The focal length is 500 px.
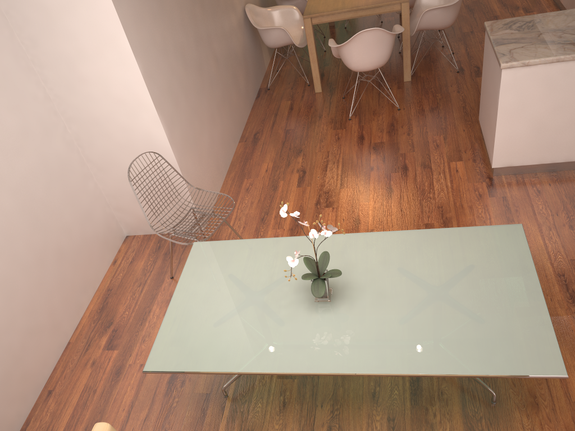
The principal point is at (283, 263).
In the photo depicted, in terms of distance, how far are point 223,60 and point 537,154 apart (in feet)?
9.39

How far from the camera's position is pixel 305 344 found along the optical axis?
232cm

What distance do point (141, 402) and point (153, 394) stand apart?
0.26 ft

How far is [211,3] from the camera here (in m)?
4.44

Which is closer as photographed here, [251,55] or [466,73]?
[466,73]

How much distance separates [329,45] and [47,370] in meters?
3.55

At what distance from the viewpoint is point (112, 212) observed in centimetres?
403

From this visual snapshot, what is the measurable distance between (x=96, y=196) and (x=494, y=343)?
3030 mm

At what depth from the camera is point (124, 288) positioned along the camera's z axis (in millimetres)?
3730

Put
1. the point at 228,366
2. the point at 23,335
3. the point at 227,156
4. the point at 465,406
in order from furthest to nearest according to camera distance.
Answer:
the point at 227,156
the point at 23,335
the point at 465,406
the point at 228,366

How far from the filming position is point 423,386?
267cm

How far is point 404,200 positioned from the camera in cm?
383

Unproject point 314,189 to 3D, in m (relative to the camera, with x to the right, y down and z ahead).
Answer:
(0.26, -0.62, 4.16)

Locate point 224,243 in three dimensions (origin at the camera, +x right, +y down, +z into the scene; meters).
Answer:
(-0.36, -0.12, 2.98)

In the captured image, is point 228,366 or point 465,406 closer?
point 228,366

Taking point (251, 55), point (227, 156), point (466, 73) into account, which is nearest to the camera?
point (227, 156)

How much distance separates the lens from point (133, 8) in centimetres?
309

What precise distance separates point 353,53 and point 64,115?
252cm

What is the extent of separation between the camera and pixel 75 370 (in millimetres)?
3244

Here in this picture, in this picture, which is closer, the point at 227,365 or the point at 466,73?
the point at 227,365

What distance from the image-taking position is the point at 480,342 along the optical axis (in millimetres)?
2146

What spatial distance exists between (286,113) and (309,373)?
12.1ft

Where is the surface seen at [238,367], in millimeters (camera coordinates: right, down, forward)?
(-209, 484, 2301)
